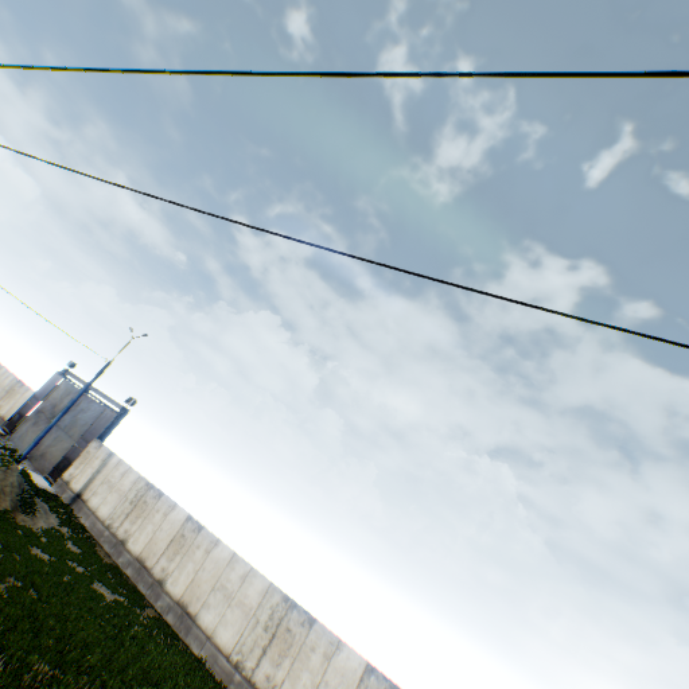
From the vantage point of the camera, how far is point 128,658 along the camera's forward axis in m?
13.3

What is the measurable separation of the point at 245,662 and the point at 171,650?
9.10ft

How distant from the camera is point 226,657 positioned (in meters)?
16.7

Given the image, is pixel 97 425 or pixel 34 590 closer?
pixel 34 590

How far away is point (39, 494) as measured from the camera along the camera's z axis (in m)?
23.8

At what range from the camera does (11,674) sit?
9.95m

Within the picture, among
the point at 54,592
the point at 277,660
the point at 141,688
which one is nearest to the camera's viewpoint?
the point at 141,688

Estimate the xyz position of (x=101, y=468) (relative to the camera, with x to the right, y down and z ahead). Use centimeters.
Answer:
(-1465, 749, 2596)

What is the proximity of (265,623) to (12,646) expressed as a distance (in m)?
8.88

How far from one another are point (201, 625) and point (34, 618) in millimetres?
7160

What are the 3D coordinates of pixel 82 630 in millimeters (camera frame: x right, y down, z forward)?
(-8066, 8794, 13366)

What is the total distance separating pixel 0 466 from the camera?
63.1 feet

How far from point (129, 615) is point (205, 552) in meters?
3.90

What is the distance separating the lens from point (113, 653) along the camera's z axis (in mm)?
13249

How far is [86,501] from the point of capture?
24773 millimetres

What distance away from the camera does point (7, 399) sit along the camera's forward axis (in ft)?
117

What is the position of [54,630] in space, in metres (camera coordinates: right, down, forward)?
(-8.03, 7.90, 12.00)

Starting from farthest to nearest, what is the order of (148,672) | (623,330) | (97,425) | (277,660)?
(97,425) → (277,660) → (148,672) → (623,330)

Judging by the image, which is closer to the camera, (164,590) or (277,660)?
(277,660)

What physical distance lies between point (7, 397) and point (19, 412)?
3.39 m

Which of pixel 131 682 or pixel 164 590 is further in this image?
pixel 164 590

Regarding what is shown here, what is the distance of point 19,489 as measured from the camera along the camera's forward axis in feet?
64.5

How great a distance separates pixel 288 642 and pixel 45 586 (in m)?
8.60
